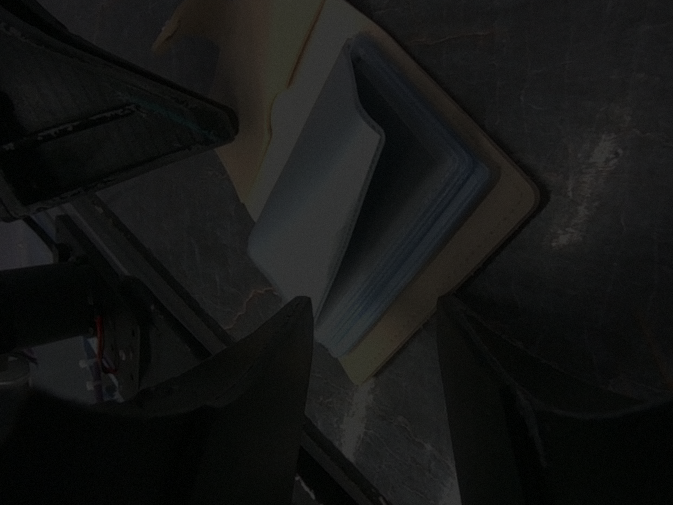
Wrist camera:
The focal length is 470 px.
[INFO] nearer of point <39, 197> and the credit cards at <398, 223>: The credit cards at <398, 223>.
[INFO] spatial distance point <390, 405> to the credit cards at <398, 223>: 7.4 cm.
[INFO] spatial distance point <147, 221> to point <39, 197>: 14.3 cm.
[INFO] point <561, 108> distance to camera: 11.5 cm.
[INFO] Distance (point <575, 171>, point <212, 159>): 18.8 cm.
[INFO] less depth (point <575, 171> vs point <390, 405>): Point <575, 171>.
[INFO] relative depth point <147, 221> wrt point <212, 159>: 7.6 cm.
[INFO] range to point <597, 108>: 10.8 cm.
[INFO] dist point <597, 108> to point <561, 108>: 0.9 cm.
